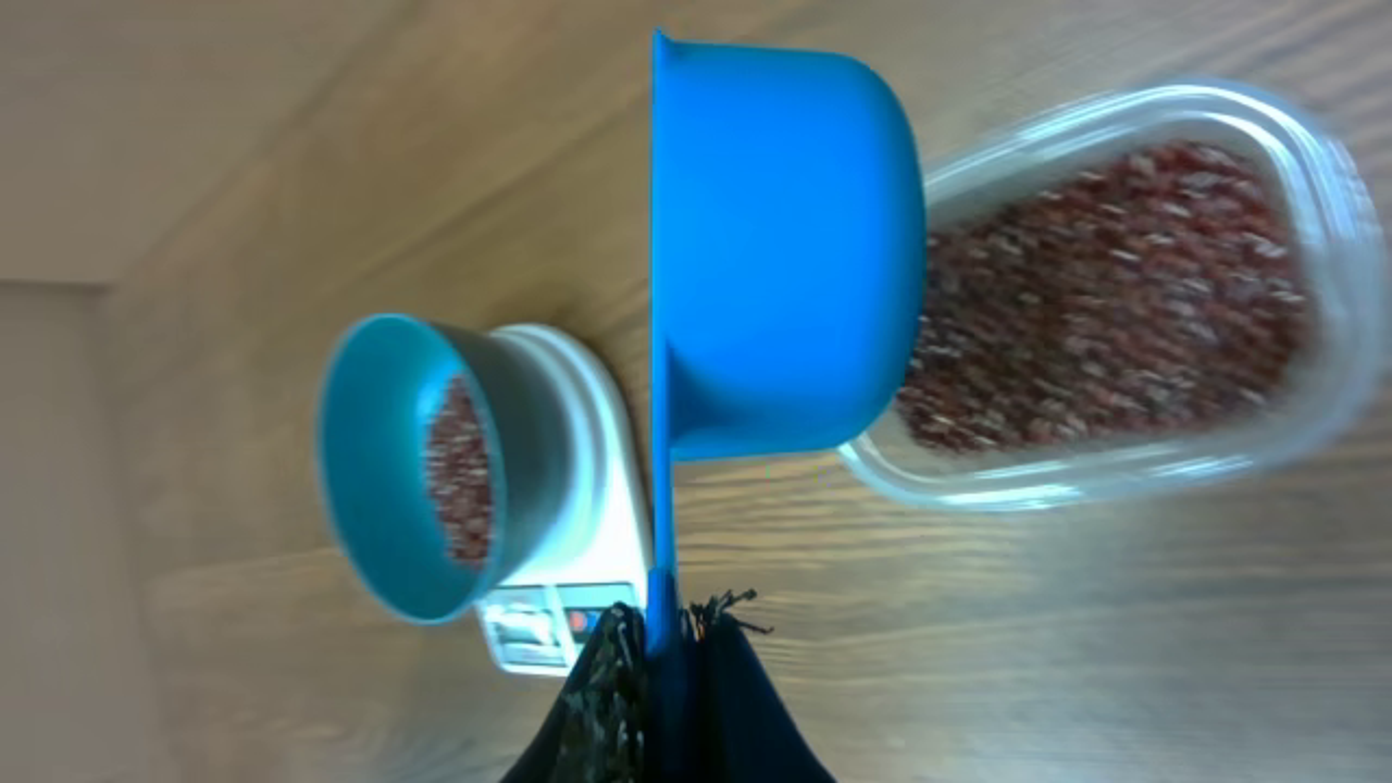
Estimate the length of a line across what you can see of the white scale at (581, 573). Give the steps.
Actual size ≈ 21.4 cm
Edge pixels: (558, 676), (577, 341)
Size in the image = √((577 − 558)² + (676 − 341)²) = 336 px
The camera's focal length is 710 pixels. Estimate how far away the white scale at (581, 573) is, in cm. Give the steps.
Distance from the camera = focal length × actual size / size in the image = 710 × 21.4 / 336 = 45.2 cm
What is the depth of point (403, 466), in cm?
45.3
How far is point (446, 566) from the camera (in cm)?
42.6
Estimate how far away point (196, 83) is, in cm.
55.2
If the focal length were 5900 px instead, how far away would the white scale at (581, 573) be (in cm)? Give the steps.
Distance from the camera = focal length × actual size / size in the image = 5900 × 21.4 / 336 = 375.8 cm
